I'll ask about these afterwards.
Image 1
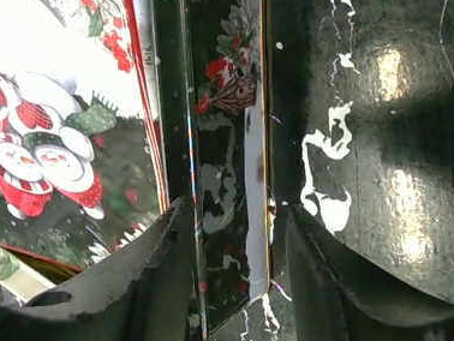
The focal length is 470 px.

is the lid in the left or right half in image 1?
left
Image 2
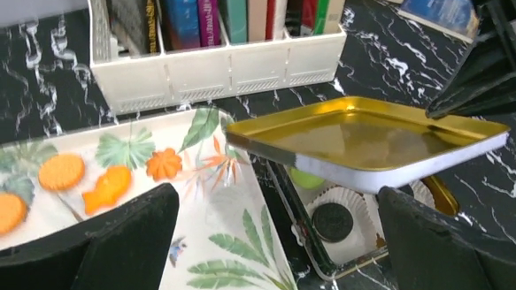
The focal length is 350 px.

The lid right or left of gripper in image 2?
right
